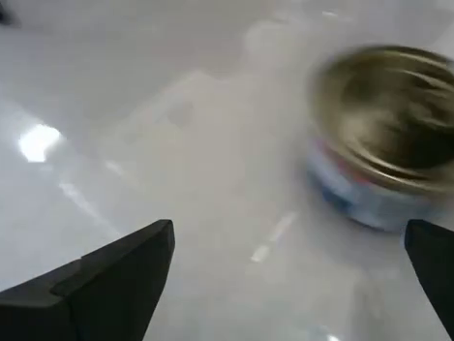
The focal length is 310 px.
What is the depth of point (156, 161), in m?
0.172
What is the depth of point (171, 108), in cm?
19.5
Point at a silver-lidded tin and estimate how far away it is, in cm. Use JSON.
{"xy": [383, 169], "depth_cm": 12.0}
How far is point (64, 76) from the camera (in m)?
0.209
